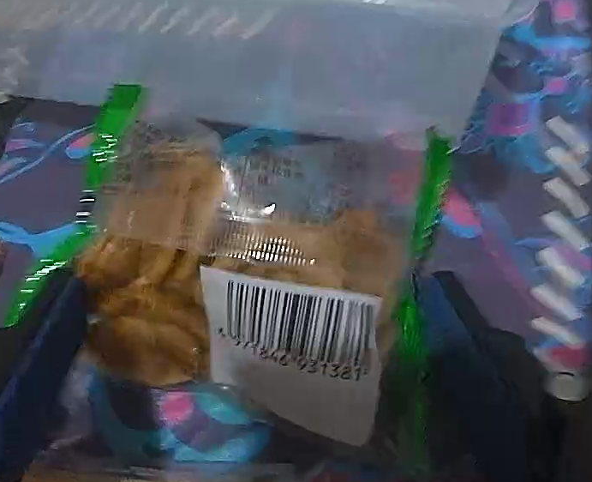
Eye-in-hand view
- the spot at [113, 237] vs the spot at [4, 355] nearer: The spot at [4, 355].
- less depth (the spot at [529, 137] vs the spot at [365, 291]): The spot at [365, 291].
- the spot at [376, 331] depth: 3.7 inches.
